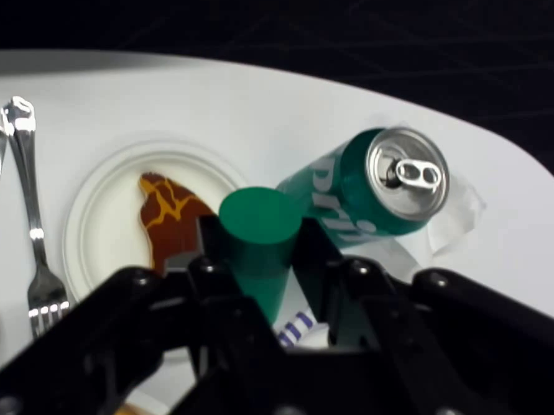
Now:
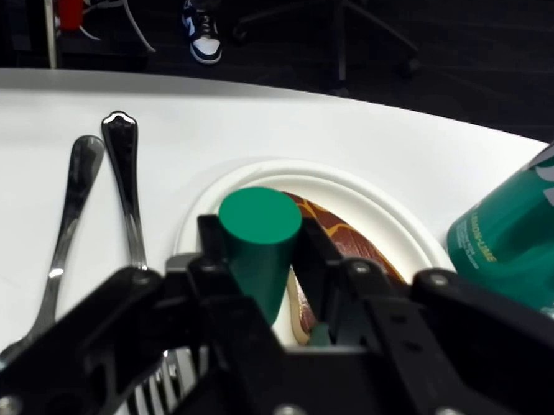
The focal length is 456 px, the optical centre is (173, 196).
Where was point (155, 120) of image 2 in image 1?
[49, 101]
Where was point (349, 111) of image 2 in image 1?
[222, 77]
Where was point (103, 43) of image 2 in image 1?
out of view
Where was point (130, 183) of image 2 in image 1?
[30, 172]
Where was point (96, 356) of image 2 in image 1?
on the gripper
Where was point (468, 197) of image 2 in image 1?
[302, 156]
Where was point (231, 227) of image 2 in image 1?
moved
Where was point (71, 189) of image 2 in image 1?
out of view
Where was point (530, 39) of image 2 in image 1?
out of view
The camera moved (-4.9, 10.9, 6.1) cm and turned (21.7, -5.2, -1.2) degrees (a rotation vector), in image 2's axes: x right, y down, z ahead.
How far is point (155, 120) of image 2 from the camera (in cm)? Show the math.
In image 1: (49, 101)
Lens distortion: small
With the camera's turn undone = (49, 101) rotated by (-21.7, 5.2, 1.2) degrees = (94, 274)
Shift in y = 274 - 120 = 154 px
Pixels from centre = 274 - 196 = 78 px
Depth = (focal length * move down - pixels from centre * move ahead) / shift = (456 * 10.9 - 78 * 6.1) / 154 = (4970.4 - 475.8) / 154 = 4494.6 / 154 = 29.2 cm
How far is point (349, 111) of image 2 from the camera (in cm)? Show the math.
In image 1: (222, 77)
Lens distortion: small
With the camera's turn undone = (222, 77) rotated by (-21.7, 5.2, 1.2) degrees = (264, 254)
Shift in y = 254 - 111 = 143 px
Pixels from centre = 254 - 196 = 58 px
Depth = (focal length * move down - pixels from centre * move ahead) / shift = (456 * 10.9 - 58 * 6.1) / 143 = (4970.4 - 353.8) / 143 = 4616.6 / 143 = 32.3 cm
